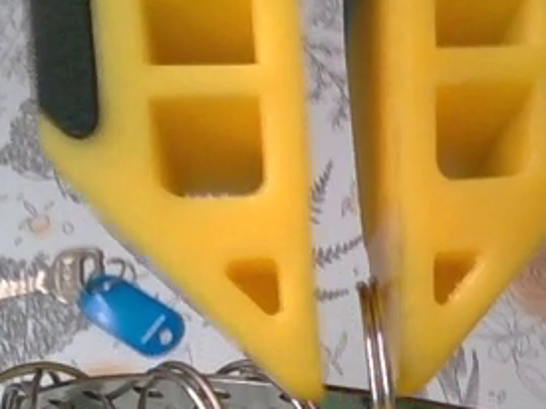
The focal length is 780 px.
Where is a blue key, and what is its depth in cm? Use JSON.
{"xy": [126, 310], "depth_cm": 32.0}
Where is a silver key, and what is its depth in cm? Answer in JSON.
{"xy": [60, 280], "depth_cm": 33.2}
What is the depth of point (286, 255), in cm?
7.7
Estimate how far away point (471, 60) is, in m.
0.08
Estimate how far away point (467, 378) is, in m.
0.31
